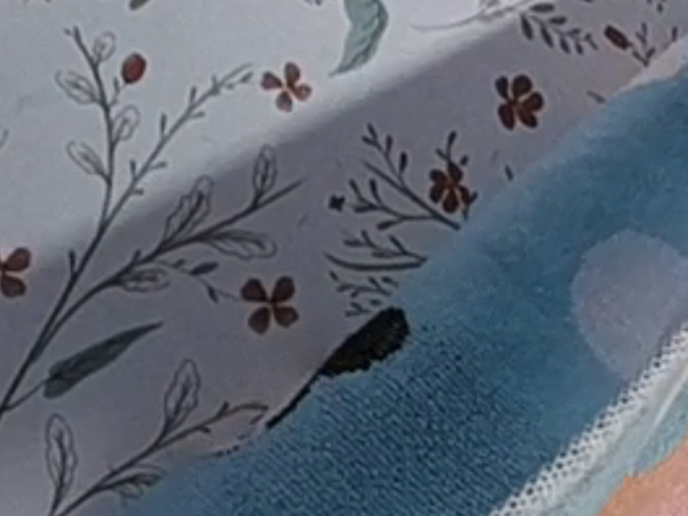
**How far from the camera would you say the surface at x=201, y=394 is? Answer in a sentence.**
In this image, the depth of the surface at x=201, y=394 is roughly 19.7 cm.

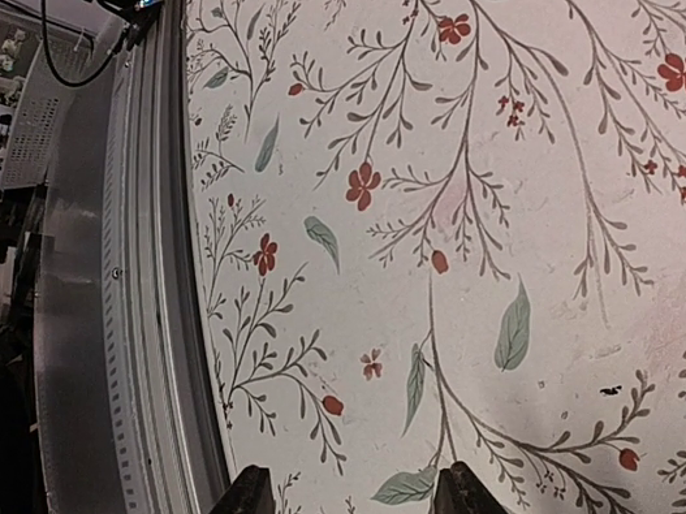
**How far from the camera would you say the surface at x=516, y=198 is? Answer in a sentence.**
In this image, the depth of the surface at x=516, y=198 is roughly 13.0 cm.

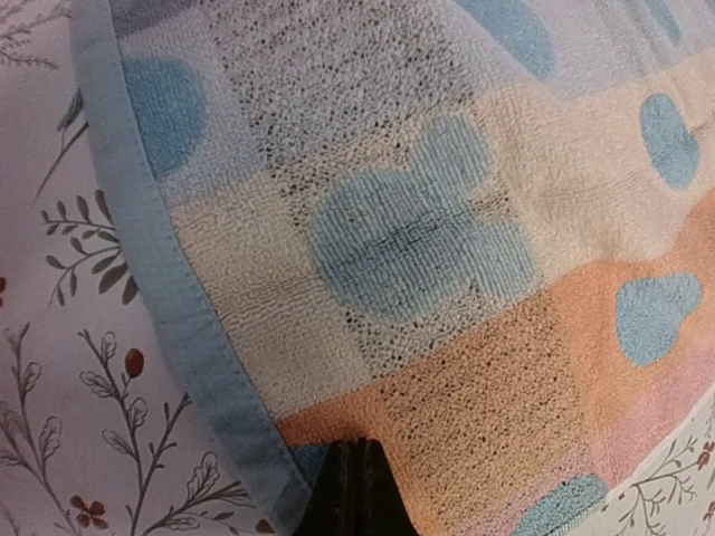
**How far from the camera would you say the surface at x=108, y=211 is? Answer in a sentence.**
In this image, the depth of the surface at x=108, y=211 is roughly 8.9 cm.

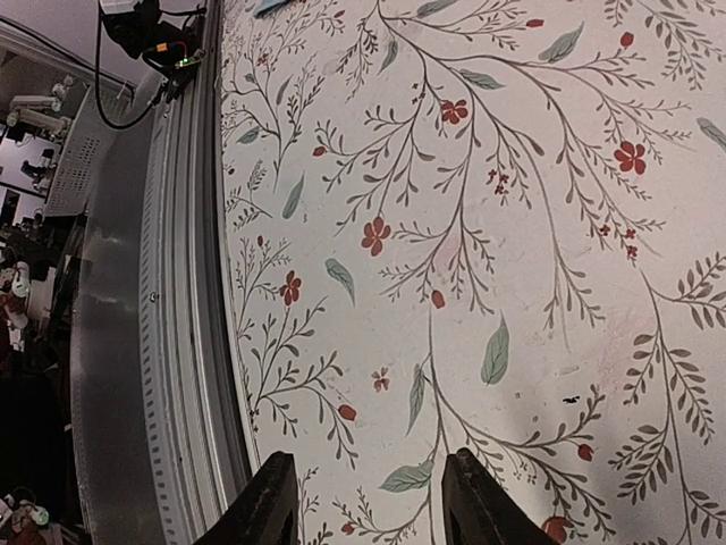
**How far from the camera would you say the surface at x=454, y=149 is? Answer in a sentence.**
In this image, the depth of the surface at x=454, y=149 is roughly 17.2 cm.

